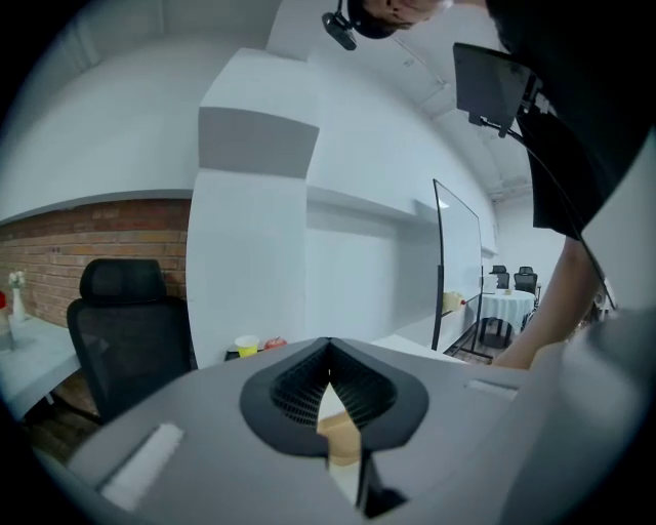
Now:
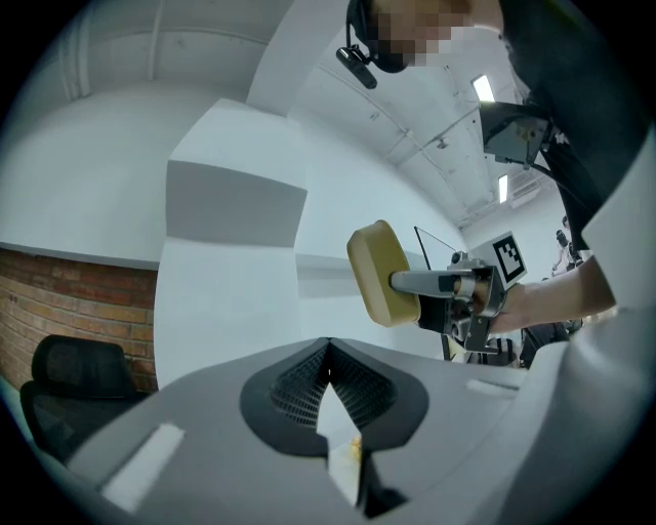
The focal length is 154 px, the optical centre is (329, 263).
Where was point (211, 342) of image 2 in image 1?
[230, 248]
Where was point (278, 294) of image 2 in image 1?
[288, 216]
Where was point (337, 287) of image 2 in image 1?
[346, 224]
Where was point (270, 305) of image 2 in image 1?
[280, 223]
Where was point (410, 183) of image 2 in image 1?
[443, 139]
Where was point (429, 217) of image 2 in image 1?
[459, 180]
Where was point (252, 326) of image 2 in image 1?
[264, 238]
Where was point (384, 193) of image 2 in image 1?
[410, 143]
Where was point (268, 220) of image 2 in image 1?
[283, 153]
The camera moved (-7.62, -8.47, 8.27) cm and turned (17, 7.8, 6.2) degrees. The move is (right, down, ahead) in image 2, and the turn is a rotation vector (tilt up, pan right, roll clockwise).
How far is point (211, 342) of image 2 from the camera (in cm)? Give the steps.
Same point in image 1: (230, 248)
Lens distortion: too large to triangulate
Depth by eye ≈ 31.2 cm
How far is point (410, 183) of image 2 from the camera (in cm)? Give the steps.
Same point in image 1: (443, 139)
Lens distortion: too large to triangulate
Depth by eye ≈ 195.6 cm
